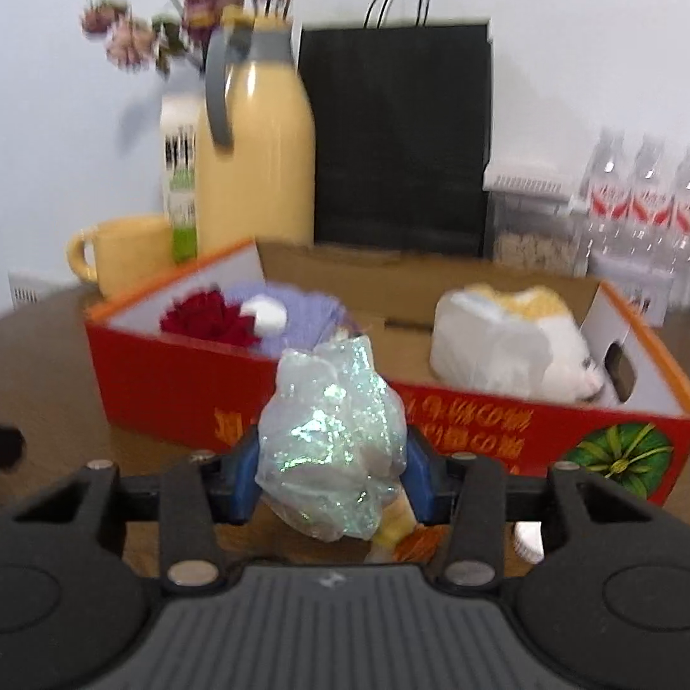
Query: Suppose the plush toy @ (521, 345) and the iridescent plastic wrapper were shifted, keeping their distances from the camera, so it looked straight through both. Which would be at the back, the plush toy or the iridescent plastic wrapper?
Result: the plush toy
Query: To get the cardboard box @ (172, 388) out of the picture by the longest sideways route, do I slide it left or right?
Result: right
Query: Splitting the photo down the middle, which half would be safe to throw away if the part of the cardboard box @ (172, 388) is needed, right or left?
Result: right
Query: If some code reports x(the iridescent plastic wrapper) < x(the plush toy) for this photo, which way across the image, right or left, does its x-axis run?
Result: right
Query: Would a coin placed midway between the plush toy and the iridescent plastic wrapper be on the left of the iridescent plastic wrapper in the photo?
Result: no
